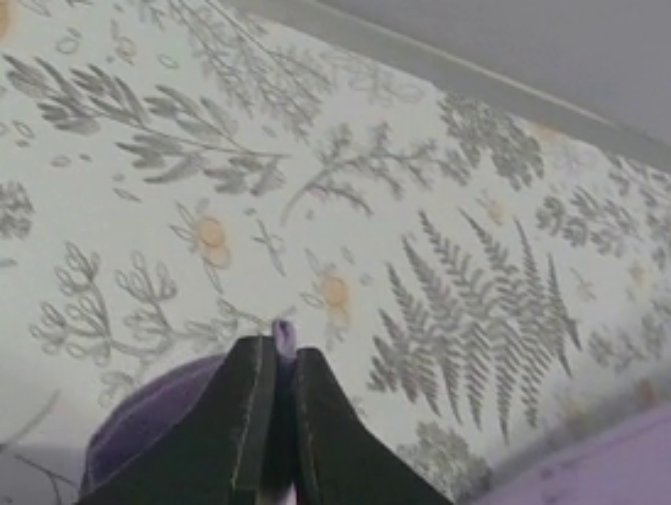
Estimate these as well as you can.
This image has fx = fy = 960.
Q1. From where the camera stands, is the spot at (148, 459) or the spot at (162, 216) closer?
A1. spot at (148, 459)

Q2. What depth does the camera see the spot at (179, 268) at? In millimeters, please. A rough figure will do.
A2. 304

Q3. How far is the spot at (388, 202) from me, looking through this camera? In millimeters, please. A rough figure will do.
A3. 392

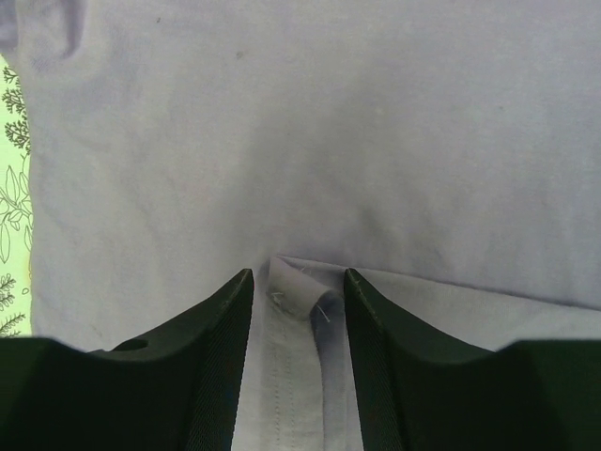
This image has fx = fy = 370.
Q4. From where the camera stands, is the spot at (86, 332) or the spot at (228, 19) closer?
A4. spot at (228, 19)

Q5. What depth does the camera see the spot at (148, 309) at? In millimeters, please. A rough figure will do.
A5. 173

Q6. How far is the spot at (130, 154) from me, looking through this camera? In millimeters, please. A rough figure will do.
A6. 164

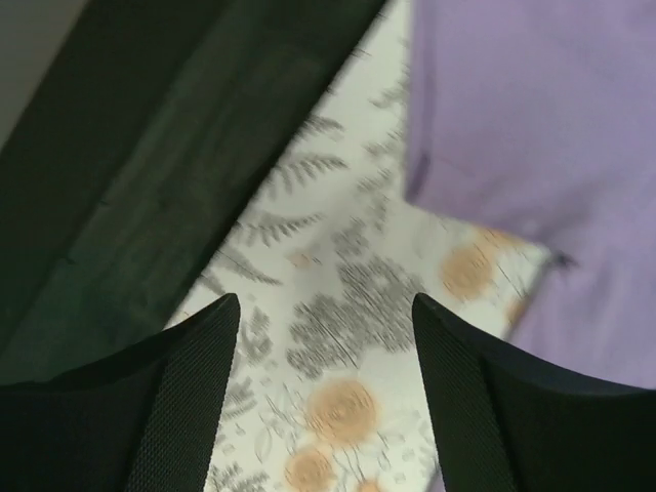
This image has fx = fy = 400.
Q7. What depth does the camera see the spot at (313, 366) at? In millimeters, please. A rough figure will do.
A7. 226

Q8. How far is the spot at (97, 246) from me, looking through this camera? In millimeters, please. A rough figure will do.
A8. 219

